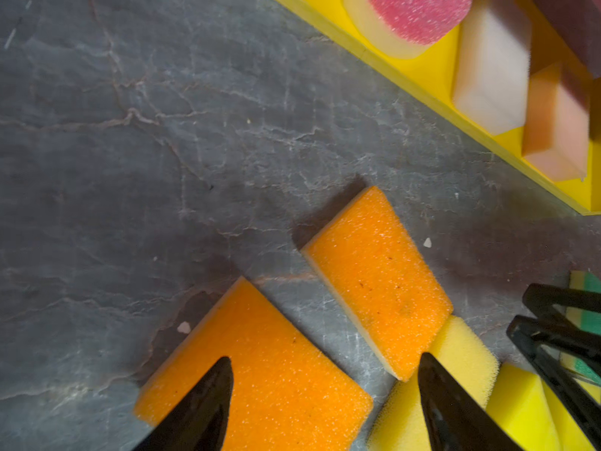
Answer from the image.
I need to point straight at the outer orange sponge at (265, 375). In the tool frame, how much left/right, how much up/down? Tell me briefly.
It's 32 millimetres left and 42 millimetres down.

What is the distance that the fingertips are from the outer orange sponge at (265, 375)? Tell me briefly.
About 59 millimetres.

